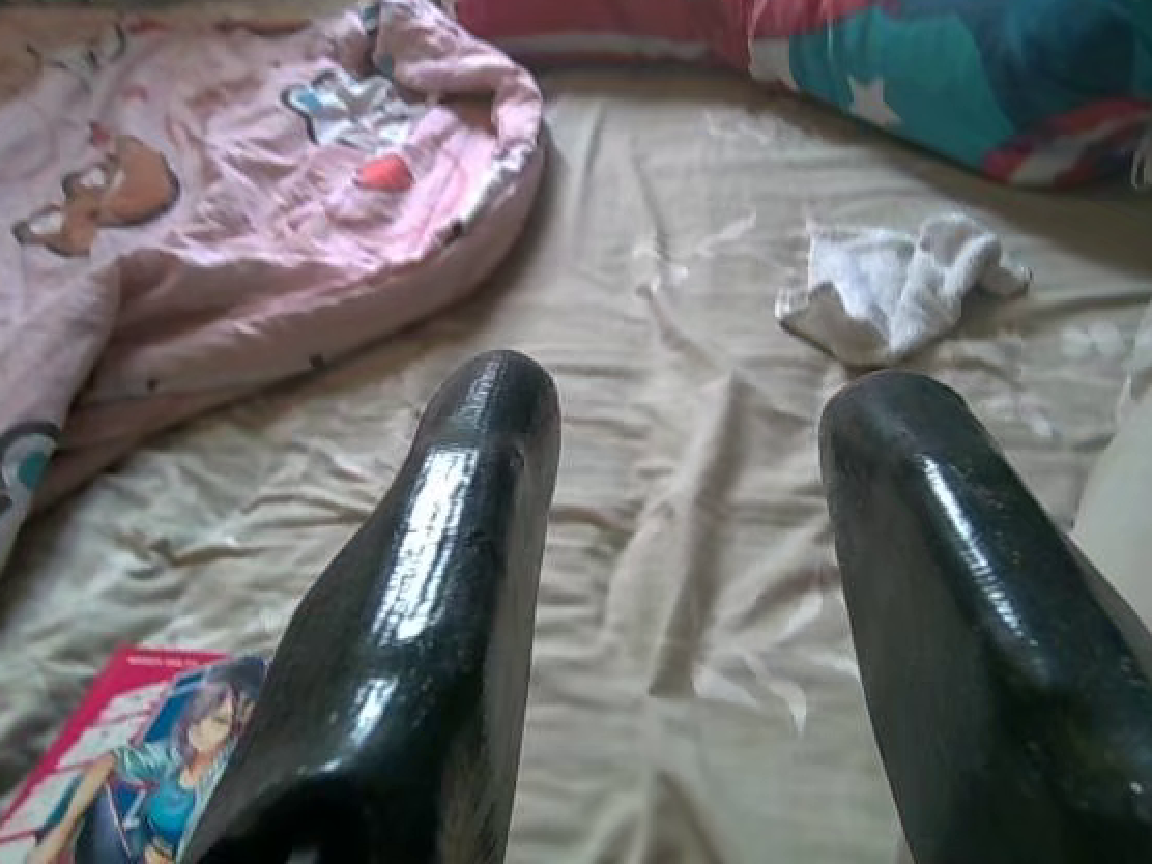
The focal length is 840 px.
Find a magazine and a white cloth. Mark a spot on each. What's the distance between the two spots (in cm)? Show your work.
Magazine: at (127, 771), depth ≈ 44.9 cm
White cloth: at (894, 284), depth ≈ 66.5 cm
Gap in the image plane ≈ 56.1 cm
Depth gap = 66.5 - 44.9 = 21.6 cm
Distance = √(gap in the image plane² + depth gap²) = √(56.1² + 21.6²) = 60.1 cm
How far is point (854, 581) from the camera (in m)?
0.093
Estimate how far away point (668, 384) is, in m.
0.640
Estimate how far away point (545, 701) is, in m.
0.462
